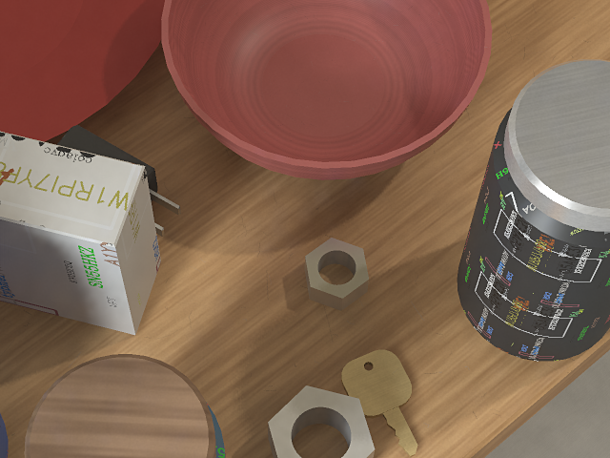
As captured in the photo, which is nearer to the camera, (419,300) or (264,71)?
(419,300)

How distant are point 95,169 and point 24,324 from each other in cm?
9.9

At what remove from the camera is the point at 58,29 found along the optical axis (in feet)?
2.132

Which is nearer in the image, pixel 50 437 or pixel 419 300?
pixel 50 437

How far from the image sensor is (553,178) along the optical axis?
0.467 m

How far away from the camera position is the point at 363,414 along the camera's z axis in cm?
54.6

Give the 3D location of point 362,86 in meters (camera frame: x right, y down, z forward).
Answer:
(0.027, -0.067, 0.639)

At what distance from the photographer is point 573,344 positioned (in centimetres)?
56.1

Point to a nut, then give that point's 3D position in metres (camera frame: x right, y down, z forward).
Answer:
(341, 257), at (0.016, 0.012, 0.593)

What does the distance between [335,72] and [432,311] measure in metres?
0.129

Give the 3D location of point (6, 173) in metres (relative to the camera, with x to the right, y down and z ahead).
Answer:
(-0.115, -0.021, 0.519)

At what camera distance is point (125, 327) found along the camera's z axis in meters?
0.577

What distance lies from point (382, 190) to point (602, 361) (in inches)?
38.29

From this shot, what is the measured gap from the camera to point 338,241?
590mm

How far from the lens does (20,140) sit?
0.526 metres

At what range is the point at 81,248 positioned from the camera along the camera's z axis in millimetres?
515

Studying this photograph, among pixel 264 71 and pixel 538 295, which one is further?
pixel 264 71

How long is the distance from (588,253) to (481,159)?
151mm
